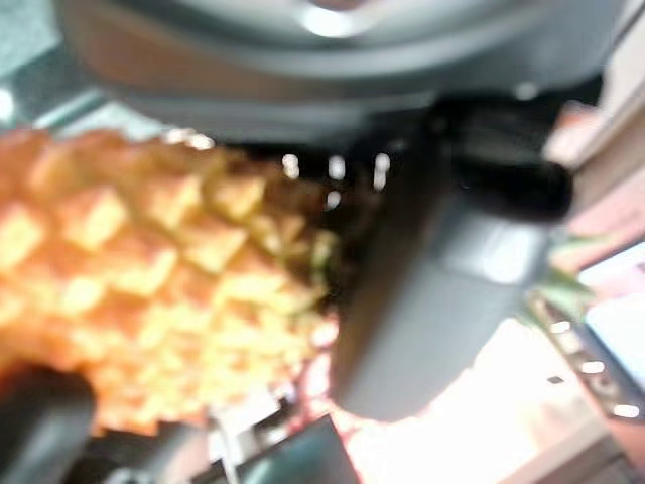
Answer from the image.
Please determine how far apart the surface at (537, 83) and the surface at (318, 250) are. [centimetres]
It comes to 6.1 centimetres.
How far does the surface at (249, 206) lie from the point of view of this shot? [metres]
About 0.083 metres.
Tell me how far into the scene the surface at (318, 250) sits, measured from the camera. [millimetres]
Around 90 millimetres.
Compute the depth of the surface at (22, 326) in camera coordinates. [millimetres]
Approximately 77 millimetres.
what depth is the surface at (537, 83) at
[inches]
Roughly 1.9 inches from the viewpoint.
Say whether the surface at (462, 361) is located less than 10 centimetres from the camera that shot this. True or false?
True.
